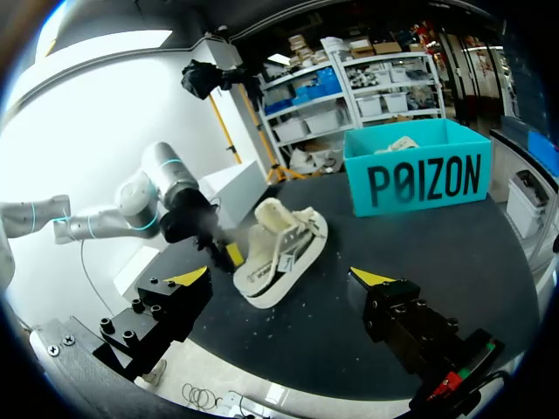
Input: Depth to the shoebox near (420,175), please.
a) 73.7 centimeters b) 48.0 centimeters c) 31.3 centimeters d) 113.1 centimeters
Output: c) 31.3 centimeters
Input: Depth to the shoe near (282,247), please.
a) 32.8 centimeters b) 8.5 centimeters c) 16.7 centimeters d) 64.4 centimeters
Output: a) 32.8 centimeters
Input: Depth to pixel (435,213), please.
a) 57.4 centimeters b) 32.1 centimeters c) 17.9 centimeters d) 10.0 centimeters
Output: b) 32.1 centimeters
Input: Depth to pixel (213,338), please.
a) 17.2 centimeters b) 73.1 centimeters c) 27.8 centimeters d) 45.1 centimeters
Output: c) 27.8 centimeters
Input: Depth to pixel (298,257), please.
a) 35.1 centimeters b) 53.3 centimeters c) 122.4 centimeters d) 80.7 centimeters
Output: a) 35.1 centimeters
